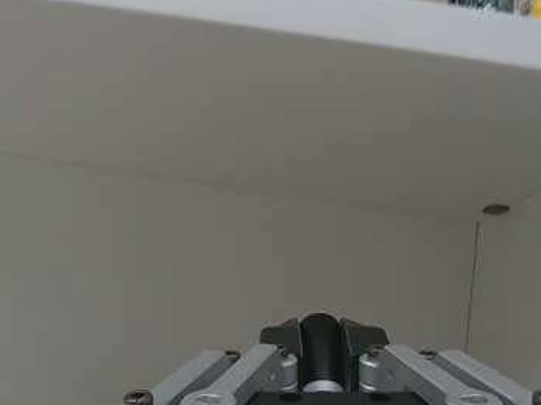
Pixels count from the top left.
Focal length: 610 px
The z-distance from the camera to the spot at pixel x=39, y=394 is 39.8cm.
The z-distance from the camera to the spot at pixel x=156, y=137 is 32.4cm.
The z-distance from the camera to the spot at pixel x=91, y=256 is 41.5cm.
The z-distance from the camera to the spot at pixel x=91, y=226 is 41.9cm.
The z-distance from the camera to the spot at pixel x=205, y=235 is 41.6cm.
